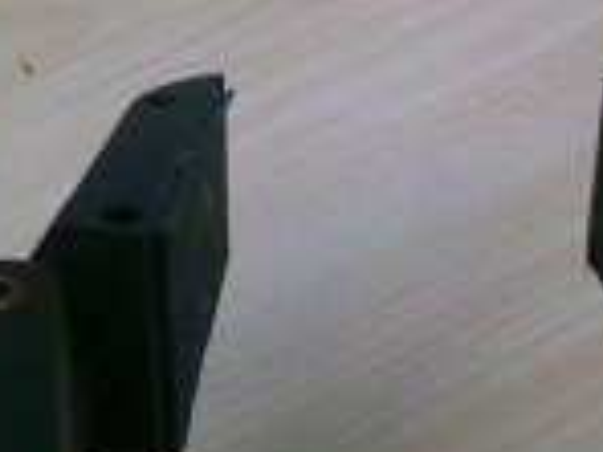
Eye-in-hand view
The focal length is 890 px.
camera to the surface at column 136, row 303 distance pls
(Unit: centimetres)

7.8 centimetres

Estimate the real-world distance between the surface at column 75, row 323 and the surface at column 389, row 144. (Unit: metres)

0.094 metres

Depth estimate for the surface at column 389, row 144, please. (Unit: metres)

0.163 metres

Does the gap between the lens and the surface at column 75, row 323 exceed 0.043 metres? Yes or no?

yes

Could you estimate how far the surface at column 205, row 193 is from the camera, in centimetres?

9.6 centimetres

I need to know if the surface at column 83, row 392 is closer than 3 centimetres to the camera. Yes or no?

no

